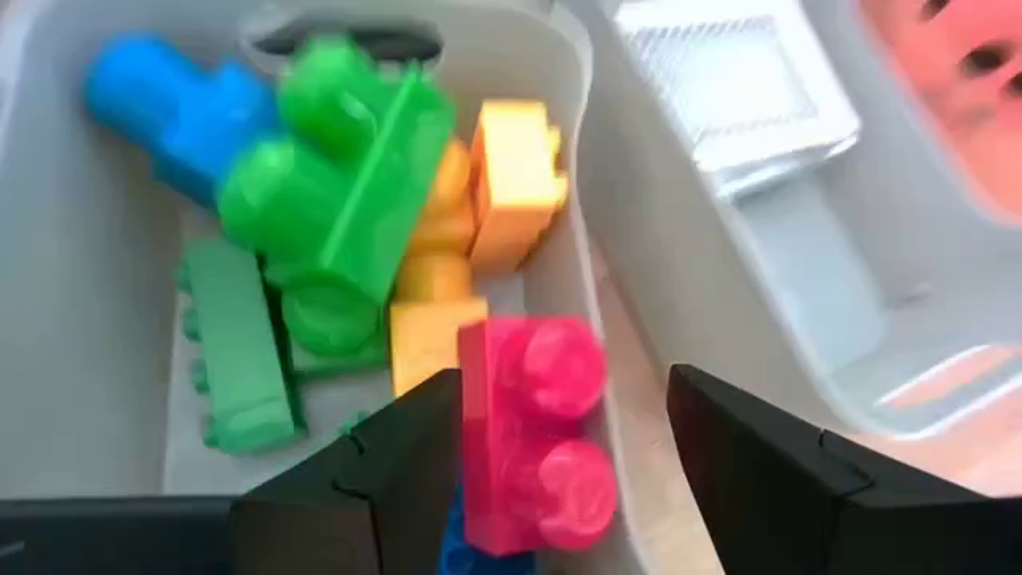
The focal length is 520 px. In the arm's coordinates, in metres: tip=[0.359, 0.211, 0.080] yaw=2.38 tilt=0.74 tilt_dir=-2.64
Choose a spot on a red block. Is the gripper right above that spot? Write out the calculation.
Red block: at (540, 486)
Spot straight below the gripper: (531, 399)
Error right in the image ≈ 0.002 m
Error up in the image ≈ -0.021 m
Image right, in the arm's axes = (cos(yaw), sin(yaw)) = (cos(2.38), sin(2.38)) = (-0.724, 0.690)
Image up, in the arm's axes = (-sin(yaw), cos(yaw)) = (-0.690, -0.724)
Move = error right * image right + error up * image up = 0.002 * (-0.724, 0.690) + (-0.021) * (-0.690, -0.724) = (0.013, 0.017) m
Target = tip + move = (0.359, 0.211) + (0.013, 0.017) = (0.372, 0.228) m
Length of the move = sqrt(0.013^2 + 0.017^2) = 0.021 m
Lined up (within 0.02 m)? 0.021 >= 0.02, so no
